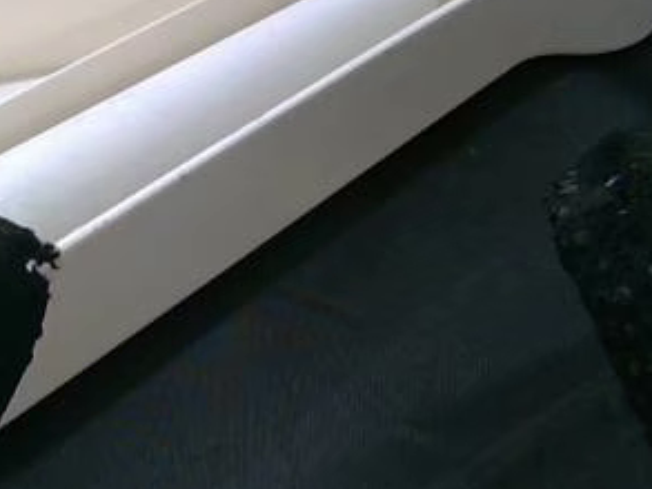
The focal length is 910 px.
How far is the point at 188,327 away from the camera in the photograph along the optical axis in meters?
0.187

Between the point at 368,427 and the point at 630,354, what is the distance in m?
0.086

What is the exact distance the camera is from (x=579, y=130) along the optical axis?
0.744ft

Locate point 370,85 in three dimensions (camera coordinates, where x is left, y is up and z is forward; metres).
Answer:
(-0.009, 0.036, 0.203)

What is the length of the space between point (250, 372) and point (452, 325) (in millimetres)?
41

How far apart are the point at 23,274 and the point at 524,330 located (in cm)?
11.7

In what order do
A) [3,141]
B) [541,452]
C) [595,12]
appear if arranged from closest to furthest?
[541,452] → [3,141] → [595,12]

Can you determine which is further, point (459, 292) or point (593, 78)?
point (593, 78)

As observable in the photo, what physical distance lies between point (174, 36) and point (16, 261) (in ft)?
0.470

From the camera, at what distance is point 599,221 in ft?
0.302

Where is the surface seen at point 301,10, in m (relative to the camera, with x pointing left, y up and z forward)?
(0.006, 0.058, 0.222)

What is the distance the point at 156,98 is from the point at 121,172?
22 mm

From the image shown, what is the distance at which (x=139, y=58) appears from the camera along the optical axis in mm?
217

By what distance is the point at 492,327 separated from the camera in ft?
0.606

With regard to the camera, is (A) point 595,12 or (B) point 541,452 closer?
(B) point 541,452

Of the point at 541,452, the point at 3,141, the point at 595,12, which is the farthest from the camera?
the point at 595,12

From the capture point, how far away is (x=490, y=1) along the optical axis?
0.218 meters

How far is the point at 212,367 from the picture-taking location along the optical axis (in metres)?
0.181

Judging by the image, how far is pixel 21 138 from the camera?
20.5 centimetres

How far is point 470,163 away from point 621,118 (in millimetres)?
41

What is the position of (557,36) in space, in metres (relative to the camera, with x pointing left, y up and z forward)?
(-0.060, 0.055, 0.243)

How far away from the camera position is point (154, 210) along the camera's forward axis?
6.91 inches
